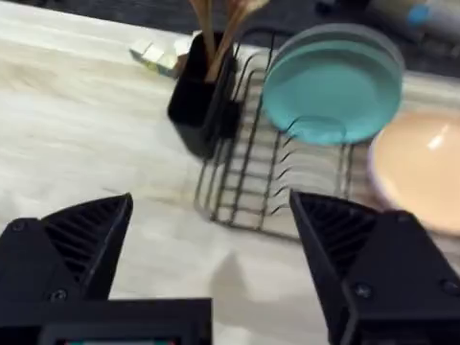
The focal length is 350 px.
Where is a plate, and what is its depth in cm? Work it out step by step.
Location: (333, 85)
Endpoints: (263, 92), (401, 92)
Span in the image = 401 - 263 = 138 px
True span ≈ 17.4 cm
Depth = focal length · true span / span in the image = 350 · 17.4 / 138 = 44.1 cm
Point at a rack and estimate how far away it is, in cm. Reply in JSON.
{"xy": [263, 164], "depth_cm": 53.8}
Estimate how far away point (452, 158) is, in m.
0.478
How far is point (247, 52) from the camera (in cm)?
62.0
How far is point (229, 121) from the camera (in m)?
0.527
